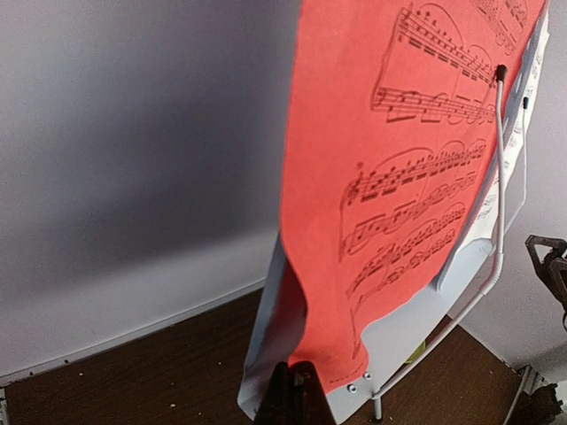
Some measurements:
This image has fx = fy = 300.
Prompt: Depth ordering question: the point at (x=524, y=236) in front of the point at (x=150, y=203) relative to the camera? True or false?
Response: False.

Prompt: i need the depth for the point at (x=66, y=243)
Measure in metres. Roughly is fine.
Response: 0.40 metres.

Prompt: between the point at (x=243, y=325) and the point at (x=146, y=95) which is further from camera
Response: The point at (x=243, y=325).

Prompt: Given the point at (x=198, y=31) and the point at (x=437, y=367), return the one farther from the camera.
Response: The point at (x=437, y=367).

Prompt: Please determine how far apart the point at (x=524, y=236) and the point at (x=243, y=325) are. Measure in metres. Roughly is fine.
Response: 0.75 metres.

